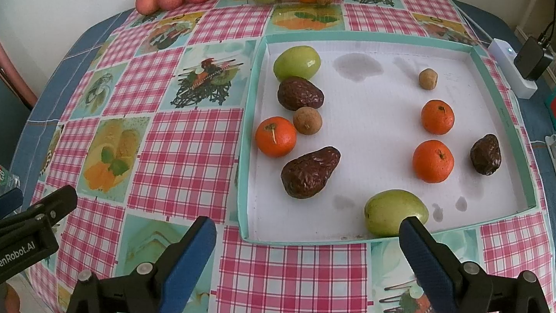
**Measured side to side, is the small brown fruit seen at 307,120 larger than 0.012 metres?**
Yep

**Tell me: the green fruit seen at 389,207 or the small brown fruit seen at 307,120, which is nearer the camera?**
The green fruit

**What is the distance between the camera and the tray seen at 380,108?**
0.229 metres

